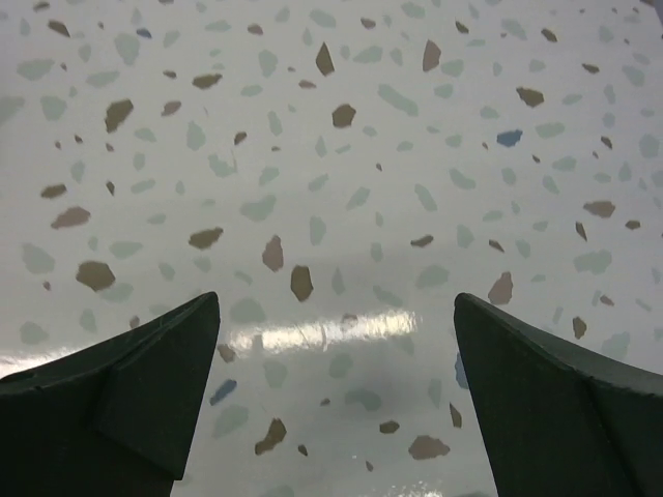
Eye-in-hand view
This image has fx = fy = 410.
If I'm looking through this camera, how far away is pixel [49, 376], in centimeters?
7.5

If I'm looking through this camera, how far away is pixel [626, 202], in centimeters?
26.1

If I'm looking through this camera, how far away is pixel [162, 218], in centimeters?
23.3

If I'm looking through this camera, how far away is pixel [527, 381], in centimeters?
9.3

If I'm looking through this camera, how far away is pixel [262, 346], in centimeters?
21.8

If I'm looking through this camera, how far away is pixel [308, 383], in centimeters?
21.4

